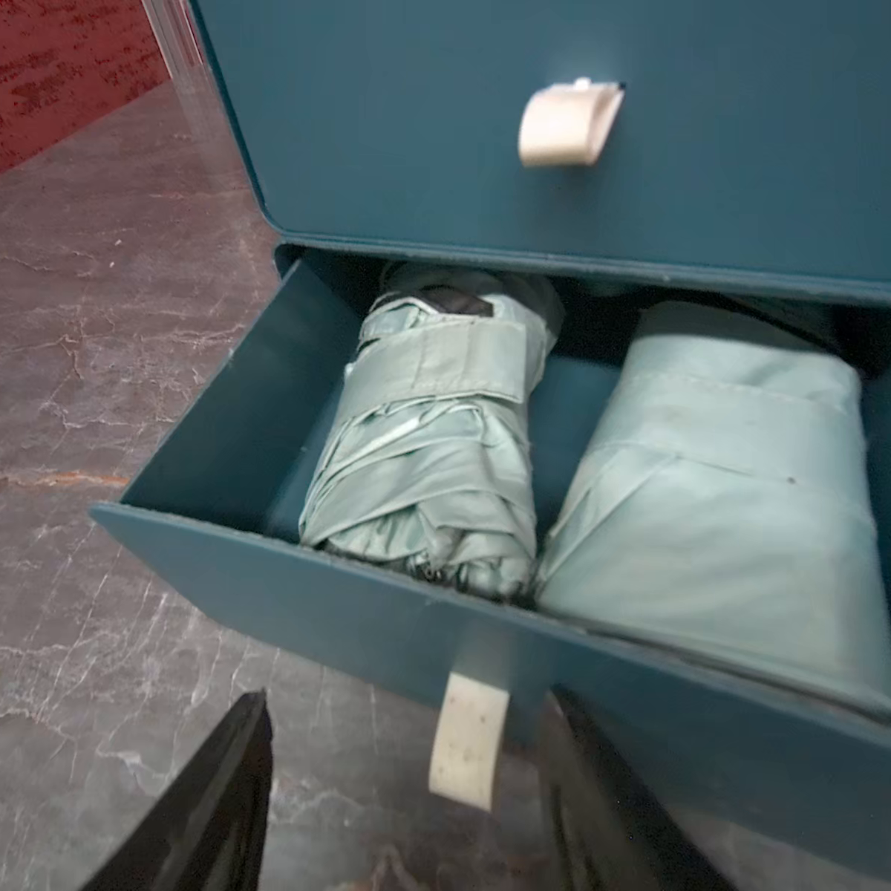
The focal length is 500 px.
**Would the open bottom drawer seen at (226,431) remain out ahead of the end effector after it moves 0.2 m forward?
A: No B: Yes**
A: No

**Does the open bottom drawer seen at (226,431) sit on the left-hand side of the gripper in this picture?
A: No B: Yes**
B: Yes

